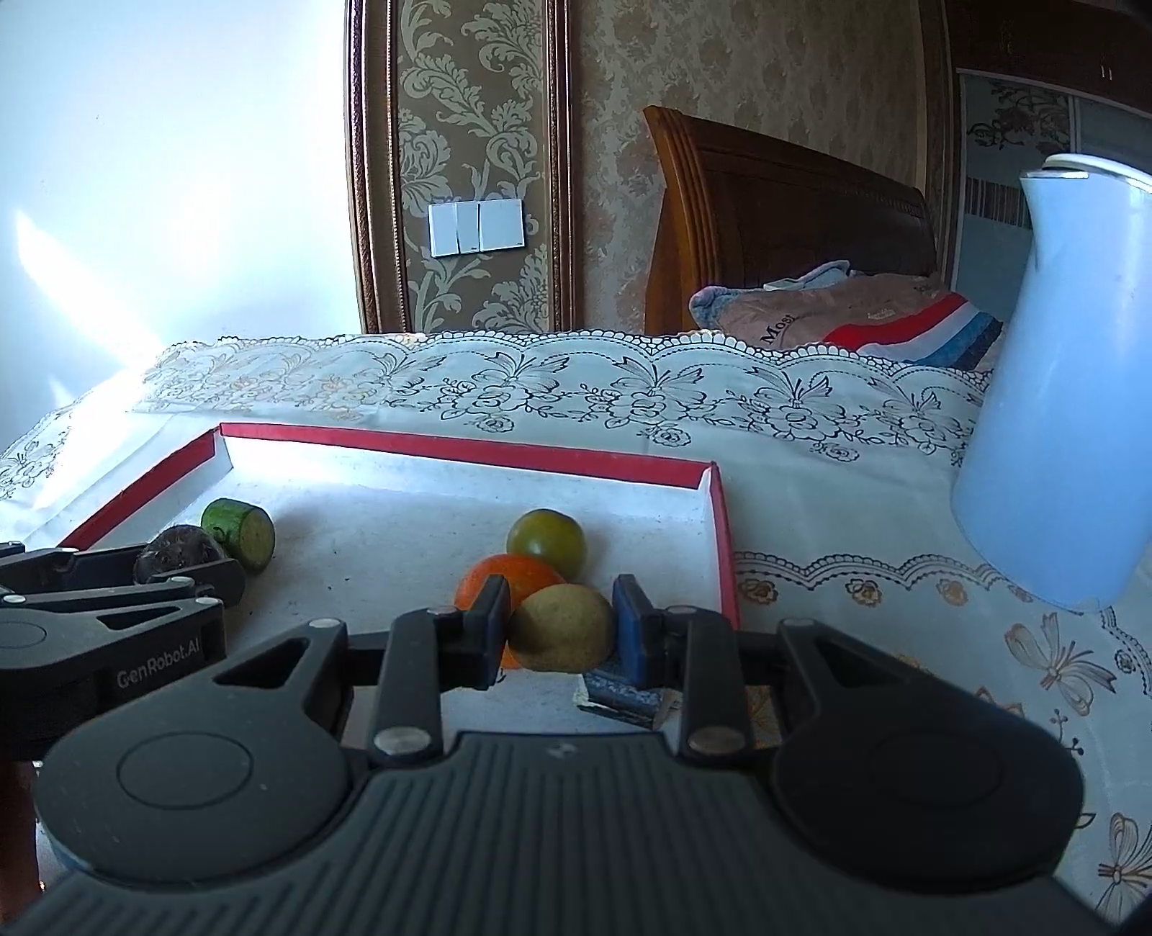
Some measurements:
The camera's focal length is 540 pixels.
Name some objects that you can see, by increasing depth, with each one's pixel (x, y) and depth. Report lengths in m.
orange fruit: [525, 575], 0.185 m
green round fruit: [552, 537], 0.214 m
green cucumber piece: [245, 531], 0.222 m
white light switch: [442, 217], 0.798 m
white light switch: [467, 217], 0.821 m
white light switch: [501, 220], 0.855 m
wooden bed headboard: [741, 208], 1.081 m

